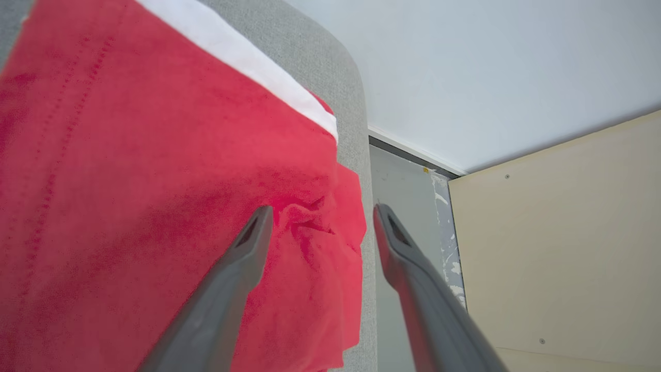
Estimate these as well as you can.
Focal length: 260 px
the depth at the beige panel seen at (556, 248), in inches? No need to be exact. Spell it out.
Twenty-two inches
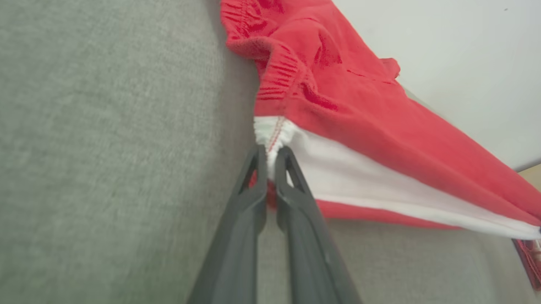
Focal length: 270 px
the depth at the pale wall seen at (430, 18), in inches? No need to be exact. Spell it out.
Twenty-two inches
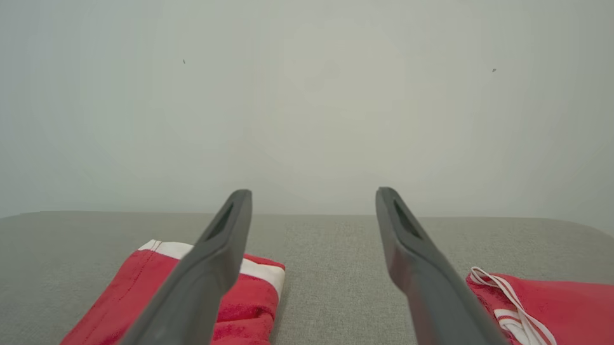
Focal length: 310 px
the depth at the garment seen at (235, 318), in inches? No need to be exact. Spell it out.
Ten inches
